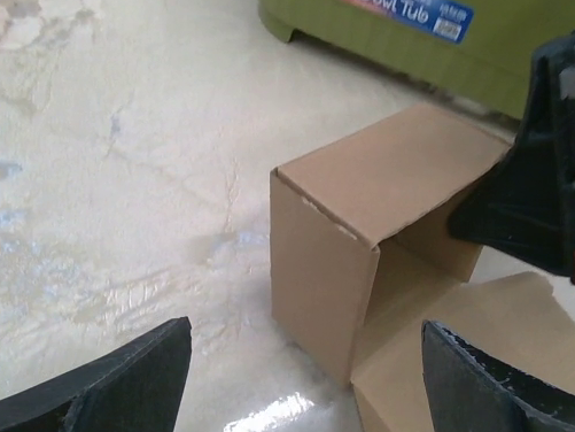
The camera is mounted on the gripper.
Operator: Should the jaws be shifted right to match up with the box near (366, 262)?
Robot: yes
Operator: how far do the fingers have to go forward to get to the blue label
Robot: In the gripper's forward direction, the gap from the tips to the blue label measures 26 centimeters.
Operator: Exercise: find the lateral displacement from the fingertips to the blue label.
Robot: Seen from the wrist camera, the blue label is offset from the fingertips by 7 centimeters to the right.
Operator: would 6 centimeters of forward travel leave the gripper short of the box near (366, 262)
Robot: no
